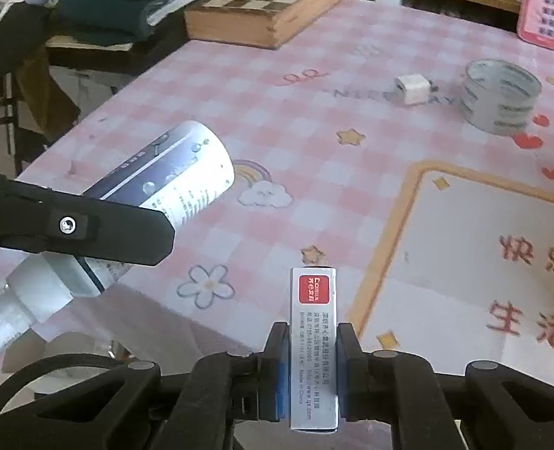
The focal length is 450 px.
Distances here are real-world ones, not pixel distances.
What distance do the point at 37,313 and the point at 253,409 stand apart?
0.084 m

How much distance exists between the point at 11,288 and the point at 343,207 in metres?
0.266

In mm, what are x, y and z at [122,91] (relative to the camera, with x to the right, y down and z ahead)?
(-193, -165, 525)

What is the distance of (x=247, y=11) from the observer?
54.3cm

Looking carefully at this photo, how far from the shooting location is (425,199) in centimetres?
35.2

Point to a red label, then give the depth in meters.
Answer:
(314, 289), 0.131 meters

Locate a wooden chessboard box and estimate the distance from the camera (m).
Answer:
(269, 5), 0.548 m

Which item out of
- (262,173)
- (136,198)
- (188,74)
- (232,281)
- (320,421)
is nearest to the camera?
(320,421)

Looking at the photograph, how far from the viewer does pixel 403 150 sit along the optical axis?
1.305ft

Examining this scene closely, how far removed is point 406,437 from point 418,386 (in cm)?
2.0

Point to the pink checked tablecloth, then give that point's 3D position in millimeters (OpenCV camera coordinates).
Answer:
(324, 138), at (44, -81, 417)

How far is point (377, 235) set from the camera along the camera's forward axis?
33.3 cm

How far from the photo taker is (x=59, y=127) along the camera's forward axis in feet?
2.515

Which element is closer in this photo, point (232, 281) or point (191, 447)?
point (191, 447)

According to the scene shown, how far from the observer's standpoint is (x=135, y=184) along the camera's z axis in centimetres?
15.4

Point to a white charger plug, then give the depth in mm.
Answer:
(411, 90), 430 mm

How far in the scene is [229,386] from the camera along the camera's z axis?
0.087 meters

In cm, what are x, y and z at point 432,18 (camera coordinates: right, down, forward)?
(23.2, -31.5, 60.9)

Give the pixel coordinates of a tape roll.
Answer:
(501,90)

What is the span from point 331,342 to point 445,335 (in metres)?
0.182

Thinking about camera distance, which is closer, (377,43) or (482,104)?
(482,104)

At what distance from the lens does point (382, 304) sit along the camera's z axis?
0.292m
